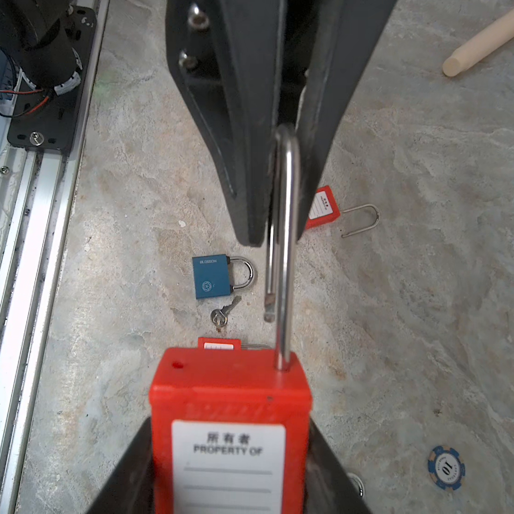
Query: Camera-to-key seen at (221, 314) range?
Result: 35.0 centimetres
Query: Longest visible extent of the blue padlock seen at (208, 266)?
Result: 7.2 centimetres
Query: How much jaw opening does the blue poker chip seen at (445, 466) require?
Result: 4.2 centimetres
Query: need distance the blue padlock seen at (208, 266) to the key seen at (221, 314)
Result: 5.2 centimetres
